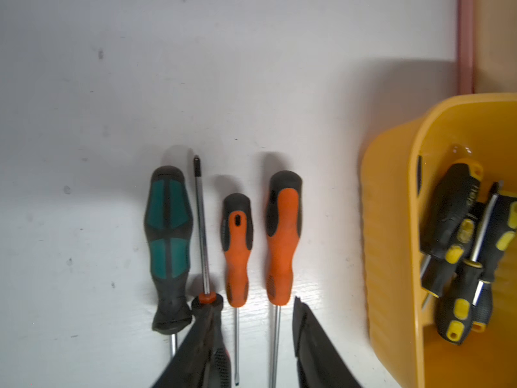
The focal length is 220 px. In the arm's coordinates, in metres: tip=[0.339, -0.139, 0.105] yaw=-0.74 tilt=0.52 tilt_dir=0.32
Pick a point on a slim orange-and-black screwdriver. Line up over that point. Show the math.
Slim orange-and-black screwdriver: pixel (284, 217)
Where the gripper would land: (229, 260)
Error right in the picture ≈ 0.039 m
Error up in the picture ≈ 0.030 m
Picture right, in the arm's axes = (cos(yaw), sin(yaw)) = (cos(-0.74), sin(-0.74)) = (0.738, -0.674)
Picture up, in the arm's axes = (-sin(yaw), cos(yaw)) = (0.674, 0.738)
Move = error right × picture right + error up × picture up = 0.039 × (0.738, -0.674) + 0.030 × (0.674, 0.738) = (0.049, -0.004) m
New position = tip + move = (0.339, -0.139) + (0.049, -0.004) = (0.388, -0.143) m
Distance to move = √(0.049² + (-0.004)²) = 0.049 m
Lined up already (within 0.02 m)? 0.049 ≥ 0.02, so no
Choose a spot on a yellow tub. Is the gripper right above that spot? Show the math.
Yellow tub: pixel (508, 128)
Where the gripper would land: (229, 260)
Error right in the picture ≈ 0.230 m
Error up in the picture ≈ 0.097 m
Picture right, in the arm's axes = (cos(yaw), sin(yaw)) = (cos(-0.74), sin(-0.74)) = (0.738, -0.674)
Picture up, in the arm's axes = (-sin(yaw), cos(yaw)) = (0.674, 0.738)
Move = error right × picture right + error up × picture up = 0.230 × (0.738, -0.674) + 0.097 × (0.674, 0.738) = (0.235, -0.083) m
New position = tip + move = (0.339, -0.139) + (0.235, -0.083) = (0.574, -0.222) m
Distance to move = √(0.235² + (-0.083)²) = 0.249 m
Lined up (within 0.02 m)? 0.249 ≥ 0.02, so no
